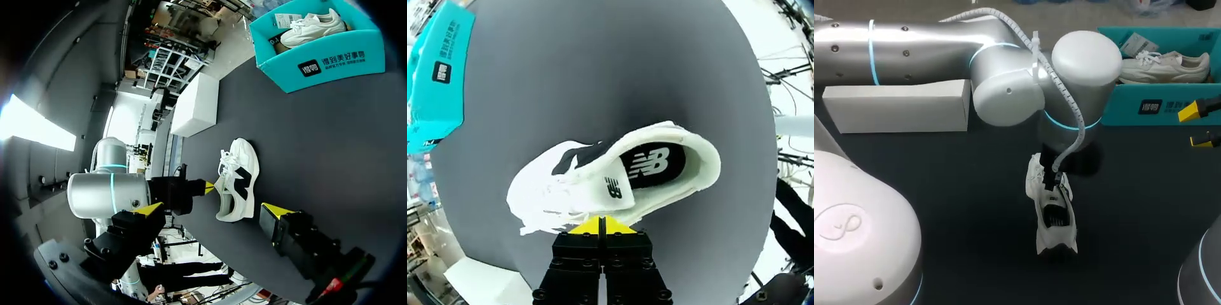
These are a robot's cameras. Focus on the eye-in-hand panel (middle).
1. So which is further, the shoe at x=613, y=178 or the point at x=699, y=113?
the point at x=699, y=113
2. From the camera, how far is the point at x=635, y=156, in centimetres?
19.8 cm
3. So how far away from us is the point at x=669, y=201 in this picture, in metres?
0.158 m
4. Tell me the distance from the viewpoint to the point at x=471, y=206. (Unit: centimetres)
27.5 cm
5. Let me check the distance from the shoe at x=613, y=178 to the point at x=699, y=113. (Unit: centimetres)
18.1 cm
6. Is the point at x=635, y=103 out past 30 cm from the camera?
no
